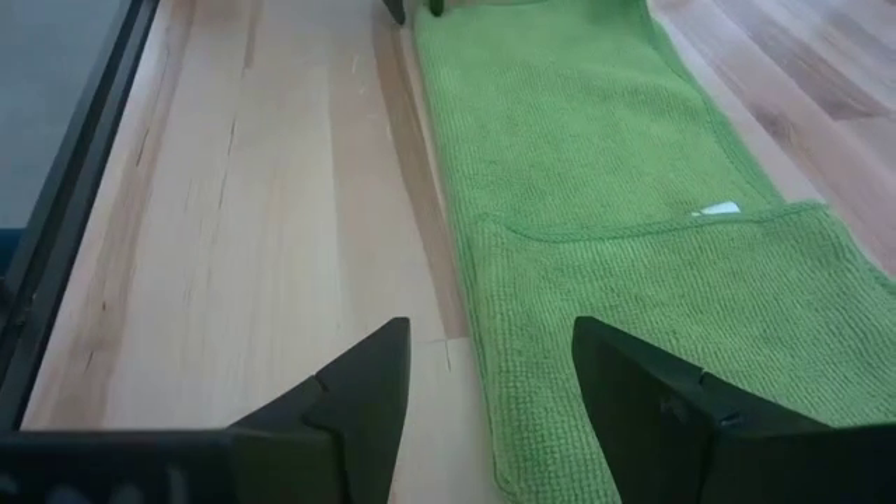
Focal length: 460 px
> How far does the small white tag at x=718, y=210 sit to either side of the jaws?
About 10.6 cm to the right, I think.
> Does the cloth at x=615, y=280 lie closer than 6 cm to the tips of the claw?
no
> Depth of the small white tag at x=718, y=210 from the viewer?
Somewhere near 19.7 cm.
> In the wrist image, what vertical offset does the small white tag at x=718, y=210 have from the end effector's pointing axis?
Approximately 0.4 cm up.
